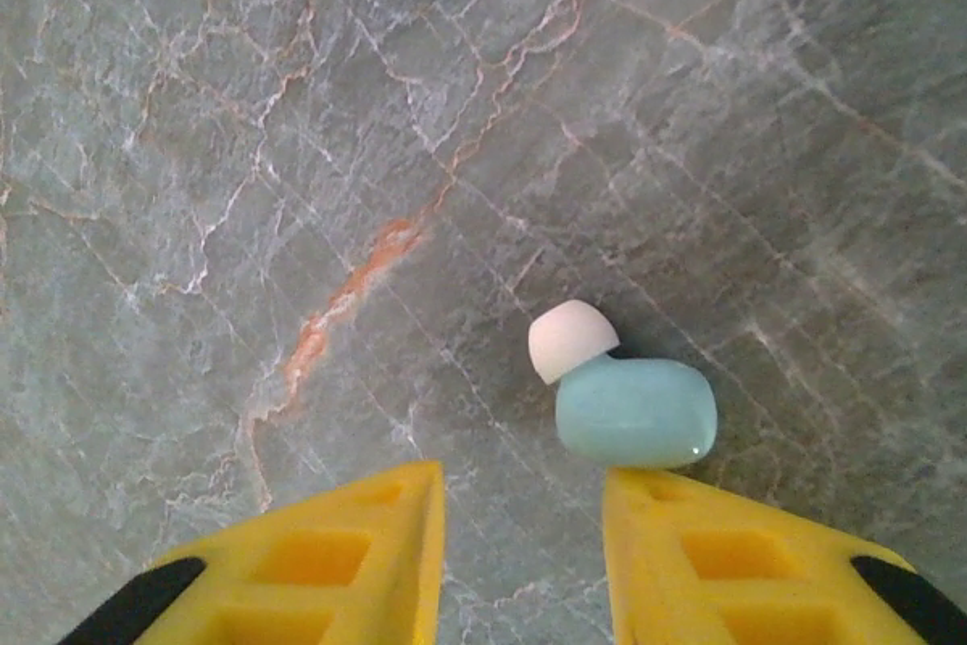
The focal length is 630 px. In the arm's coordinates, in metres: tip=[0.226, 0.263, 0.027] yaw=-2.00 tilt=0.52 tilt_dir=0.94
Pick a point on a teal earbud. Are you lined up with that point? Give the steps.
Teal earbud: pixel (637, 411)
Where the gripper would land: (556, 450)
Error right in the picture: about 0.015 m
Error up in the picture: about 0.017 m
Picture right, in the arm's axes = (cos(yaw), sin(yaw)) = (cos(-2.00), sin(-2.00)) = (-0.416, -0.909)
Picture up, in the arm's axes = (-sin(yaw), cos(yaw)) = (0.909, -0.416)
Move = error right * picture right + error up * picture up = 0.015 * (-0.416, -0.909) + 0.017 * (0.909, -0.416) = (0.009, -0.021) m
New position = tip + move = (0.226, 0.263) + (0.009, -0.021) = (0.235, 0.242) m
Distance to move = sqrt(0.009^2 + (-0.021)^2) = 0.023 m
Lined up (within 0.02 m)? 0.023 >= 0.02, so no
